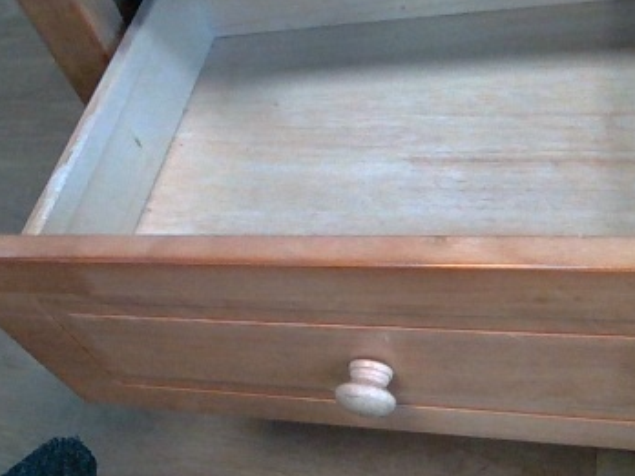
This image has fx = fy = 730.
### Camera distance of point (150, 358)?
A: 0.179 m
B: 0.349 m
B

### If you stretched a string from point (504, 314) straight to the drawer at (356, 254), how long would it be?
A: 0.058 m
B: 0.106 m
A

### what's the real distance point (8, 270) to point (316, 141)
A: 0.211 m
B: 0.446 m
A

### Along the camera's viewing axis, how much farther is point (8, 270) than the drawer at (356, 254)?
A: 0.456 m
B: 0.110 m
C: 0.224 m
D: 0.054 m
D

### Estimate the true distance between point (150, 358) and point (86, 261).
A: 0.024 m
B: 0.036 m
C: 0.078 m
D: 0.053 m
C

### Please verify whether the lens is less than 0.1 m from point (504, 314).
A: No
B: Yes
A

